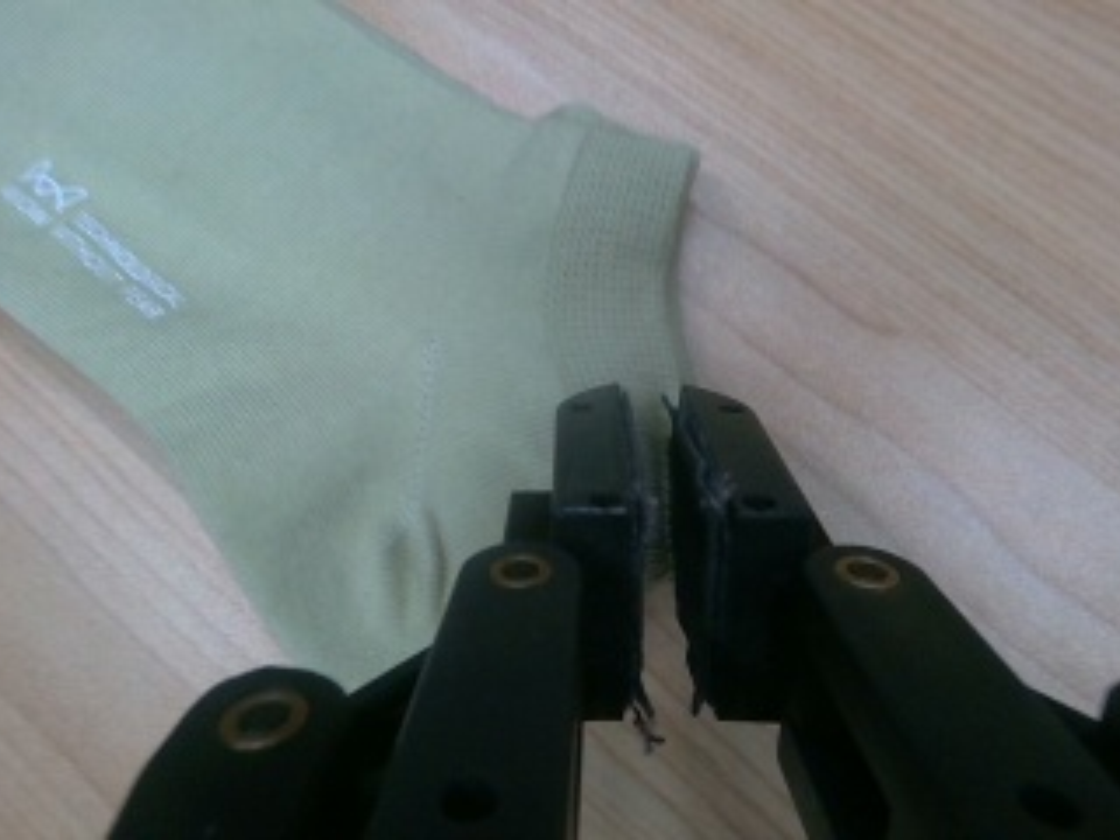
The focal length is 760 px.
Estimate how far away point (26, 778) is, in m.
0.12
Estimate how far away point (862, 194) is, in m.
0.14
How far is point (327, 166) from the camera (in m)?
0.13
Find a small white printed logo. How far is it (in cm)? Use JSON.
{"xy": [40, 197], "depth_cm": 13.0}
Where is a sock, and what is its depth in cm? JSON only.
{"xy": [341, 260], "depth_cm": 13.0}
